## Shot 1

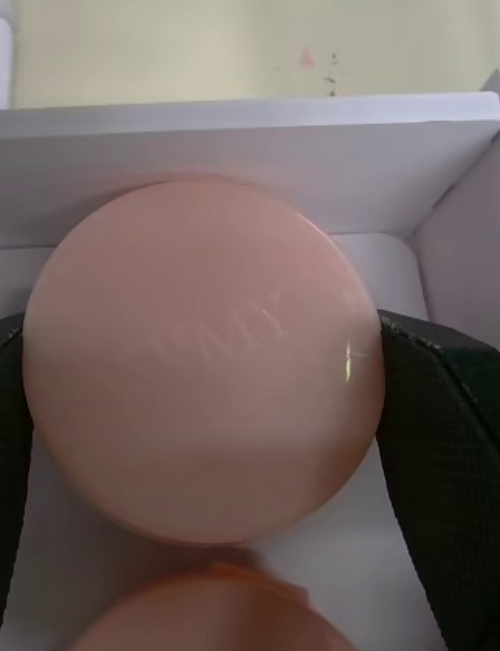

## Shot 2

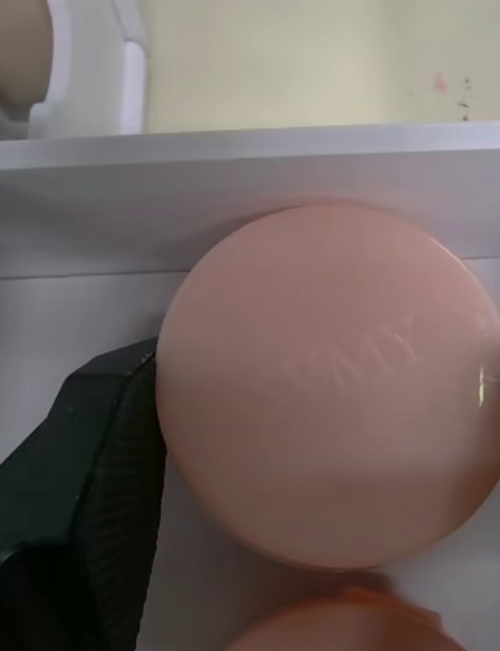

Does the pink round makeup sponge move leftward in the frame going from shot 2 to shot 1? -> Yes
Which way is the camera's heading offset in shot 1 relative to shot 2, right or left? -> Right
